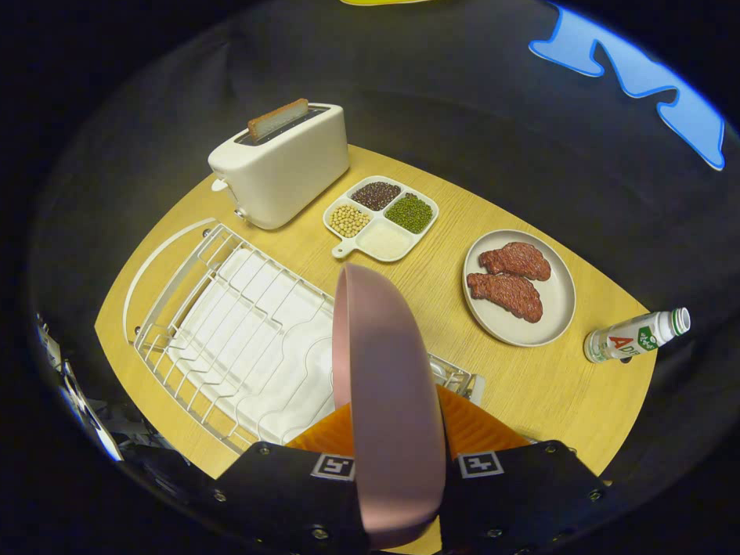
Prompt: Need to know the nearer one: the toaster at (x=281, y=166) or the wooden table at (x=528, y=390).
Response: the wooden table

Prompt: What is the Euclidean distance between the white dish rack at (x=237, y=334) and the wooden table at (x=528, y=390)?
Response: 16.3 inches

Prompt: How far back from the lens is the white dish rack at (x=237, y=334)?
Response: 12.5 inches

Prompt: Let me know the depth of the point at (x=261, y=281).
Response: 14.0 inches

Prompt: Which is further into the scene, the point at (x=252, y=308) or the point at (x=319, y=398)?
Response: the point at (x=252, y=308)

